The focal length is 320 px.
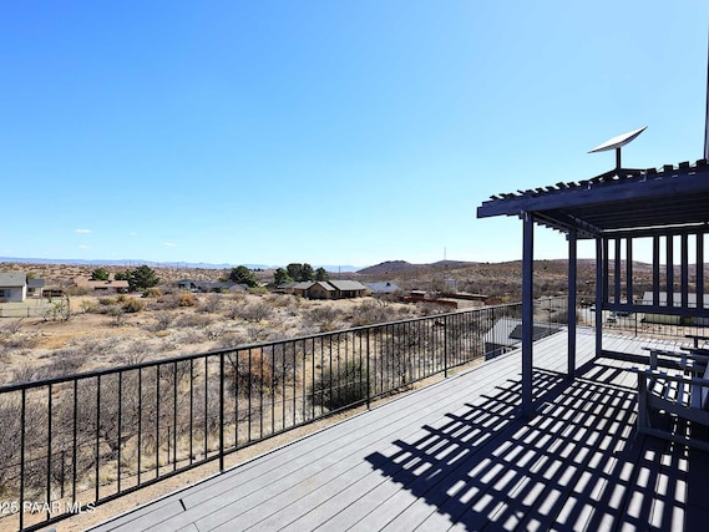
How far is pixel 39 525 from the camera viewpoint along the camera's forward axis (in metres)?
1.89

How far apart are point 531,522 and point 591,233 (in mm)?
4609

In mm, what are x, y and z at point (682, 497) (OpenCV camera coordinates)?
(2153, 1518, 1969)

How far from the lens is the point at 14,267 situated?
2463 inches

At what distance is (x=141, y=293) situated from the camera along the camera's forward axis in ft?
100

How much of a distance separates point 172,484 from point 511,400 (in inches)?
151

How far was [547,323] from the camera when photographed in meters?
7.78

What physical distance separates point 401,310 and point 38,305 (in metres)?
24.6

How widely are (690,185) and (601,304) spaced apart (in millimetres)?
3458

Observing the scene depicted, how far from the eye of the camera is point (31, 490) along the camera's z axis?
3815mm

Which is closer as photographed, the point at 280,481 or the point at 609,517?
the point at 609,517

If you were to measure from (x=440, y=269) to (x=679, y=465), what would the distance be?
58.6m

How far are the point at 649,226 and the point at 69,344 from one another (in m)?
16.9

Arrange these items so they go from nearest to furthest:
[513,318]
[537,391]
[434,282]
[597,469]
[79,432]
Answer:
[597,469]
[537,391]
[79,432]
[513,318]
[434,282]

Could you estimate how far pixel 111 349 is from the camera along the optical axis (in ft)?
36.7

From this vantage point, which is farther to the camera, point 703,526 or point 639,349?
point 639,349

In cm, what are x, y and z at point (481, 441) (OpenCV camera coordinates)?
(115, 157, 279)

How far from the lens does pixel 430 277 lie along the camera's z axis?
46261 millimetres

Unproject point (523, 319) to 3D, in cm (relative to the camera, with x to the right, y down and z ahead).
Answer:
(192, 60, 347)

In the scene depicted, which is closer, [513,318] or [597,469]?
[597,469]

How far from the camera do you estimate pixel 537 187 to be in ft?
10.5

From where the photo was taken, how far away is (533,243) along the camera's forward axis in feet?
11.0

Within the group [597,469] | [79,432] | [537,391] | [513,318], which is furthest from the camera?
[513,318]
